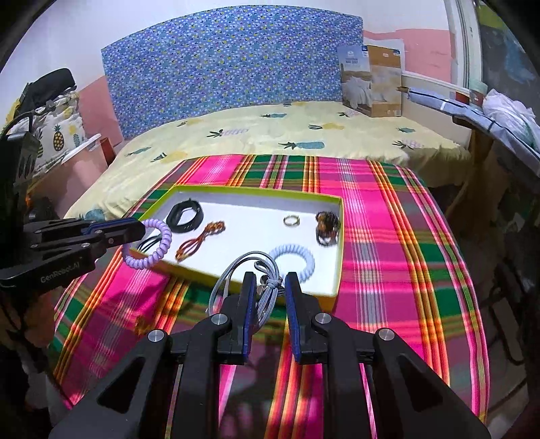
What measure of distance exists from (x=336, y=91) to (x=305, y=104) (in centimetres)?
32.5

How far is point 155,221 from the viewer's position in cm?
17.8

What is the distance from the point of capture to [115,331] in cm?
16.9

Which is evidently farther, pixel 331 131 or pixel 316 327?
pixel 331 131

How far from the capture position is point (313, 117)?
1.04 m

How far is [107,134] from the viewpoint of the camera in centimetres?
107.8

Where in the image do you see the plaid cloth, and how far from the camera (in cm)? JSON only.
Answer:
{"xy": [387, 236], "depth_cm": 24.6}

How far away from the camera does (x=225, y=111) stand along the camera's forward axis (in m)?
1.23

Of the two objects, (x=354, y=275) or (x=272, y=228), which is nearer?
(x=354, y=275)

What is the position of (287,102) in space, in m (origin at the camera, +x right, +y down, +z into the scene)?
(0.141, -0.911, 1.327)

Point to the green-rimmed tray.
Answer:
(339, 236)

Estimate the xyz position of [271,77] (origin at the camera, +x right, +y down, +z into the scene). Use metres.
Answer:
(0.023, -1.041, 1.183)

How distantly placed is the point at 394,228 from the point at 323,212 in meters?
0.11

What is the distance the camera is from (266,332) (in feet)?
0.57

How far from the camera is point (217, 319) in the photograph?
0.255 feet

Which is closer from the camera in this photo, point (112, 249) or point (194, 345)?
point (194, 345)

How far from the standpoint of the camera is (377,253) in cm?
22.7

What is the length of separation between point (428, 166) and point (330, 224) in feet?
2.42

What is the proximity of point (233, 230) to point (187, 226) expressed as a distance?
6.8 cm
